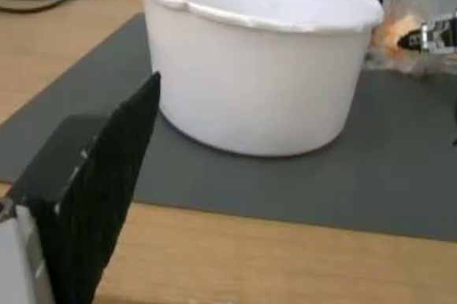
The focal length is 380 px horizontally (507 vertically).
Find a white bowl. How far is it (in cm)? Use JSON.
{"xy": [258, 47], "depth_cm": 26.3}
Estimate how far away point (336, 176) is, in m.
0.304
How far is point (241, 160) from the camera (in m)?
0.303
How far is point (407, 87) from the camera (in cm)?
48.9
